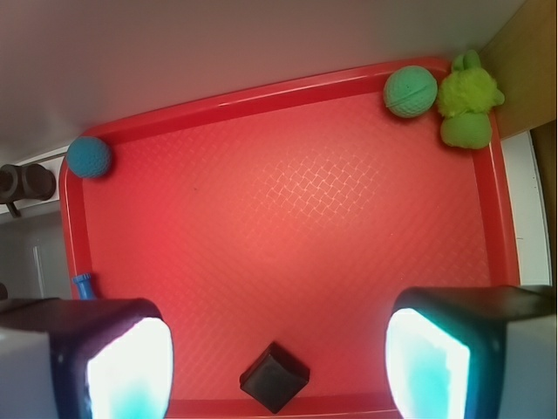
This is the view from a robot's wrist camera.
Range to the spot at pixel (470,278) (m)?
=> 0.268
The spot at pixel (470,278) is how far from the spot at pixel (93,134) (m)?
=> 0.420
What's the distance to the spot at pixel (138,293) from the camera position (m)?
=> 0.312
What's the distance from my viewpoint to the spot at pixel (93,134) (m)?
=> 0.310
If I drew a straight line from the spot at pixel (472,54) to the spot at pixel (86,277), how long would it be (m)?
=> 0.446
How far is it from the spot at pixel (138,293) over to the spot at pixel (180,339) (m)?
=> 0.068
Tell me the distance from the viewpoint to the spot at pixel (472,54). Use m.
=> 0.241
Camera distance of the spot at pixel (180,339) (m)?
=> 0.305
